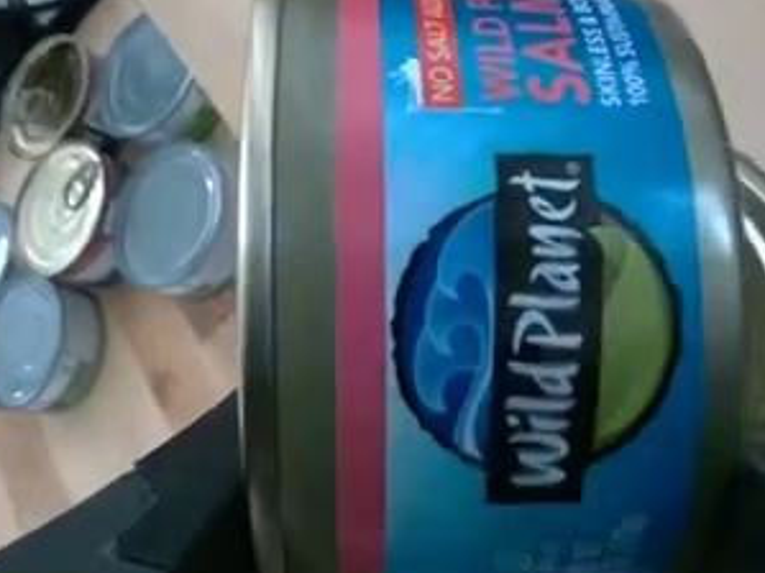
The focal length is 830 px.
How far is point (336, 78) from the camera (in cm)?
7.6
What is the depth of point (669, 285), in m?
0.074
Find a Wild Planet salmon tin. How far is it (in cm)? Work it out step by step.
Location: (497, 384)
Opposite edges: (241, 304), (745, 292)
Span in pixels = √((745 − 241)² + (304 − 292)²) = 504 px
Actual span ≈ 4.5 cm
Depth = focal length × actual span / span in pixels = 830 × 4.5 / 504 = 7.4 cm
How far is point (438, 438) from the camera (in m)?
0.072
